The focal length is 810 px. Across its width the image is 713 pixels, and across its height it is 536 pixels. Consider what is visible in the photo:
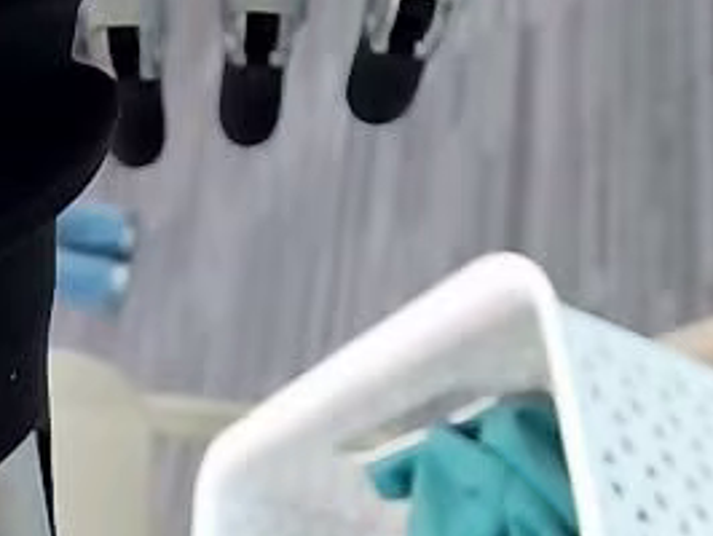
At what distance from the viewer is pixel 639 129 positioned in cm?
101.1

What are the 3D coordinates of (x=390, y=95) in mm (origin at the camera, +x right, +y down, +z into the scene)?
(6, -36, 169)

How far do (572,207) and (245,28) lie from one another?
3.173 ft

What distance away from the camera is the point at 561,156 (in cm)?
111.7

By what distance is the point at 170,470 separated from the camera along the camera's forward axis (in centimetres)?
47.3

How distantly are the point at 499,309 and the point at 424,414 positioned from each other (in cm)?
8.3

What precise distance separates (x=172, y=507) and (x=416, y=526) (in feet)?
0.594

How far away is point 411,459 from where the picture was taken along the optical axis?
36.7 centimetres

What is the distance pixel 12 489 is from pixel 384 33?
106 millimetres

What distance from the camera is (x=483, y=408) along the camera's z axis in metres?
0.341

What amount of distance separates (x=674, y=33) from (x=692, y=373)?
2.664ft

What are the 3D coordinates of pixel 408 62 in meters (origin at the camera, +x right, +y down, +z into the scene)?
(0.010, -0.040, 0.158)

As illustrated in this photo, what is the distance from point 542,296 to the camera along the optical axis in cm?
27.5

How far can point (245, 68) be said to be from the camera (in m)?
0.161

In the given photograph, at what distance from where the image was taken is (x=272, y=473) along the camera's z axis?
0.420 m

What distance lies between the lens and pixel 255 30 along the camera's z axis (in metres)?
0.152

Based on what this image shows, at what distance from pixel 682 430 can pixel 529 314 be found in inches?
2.24

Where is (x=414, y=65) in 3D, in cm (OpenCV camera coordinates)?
(1.1, -4.0, 16.0)
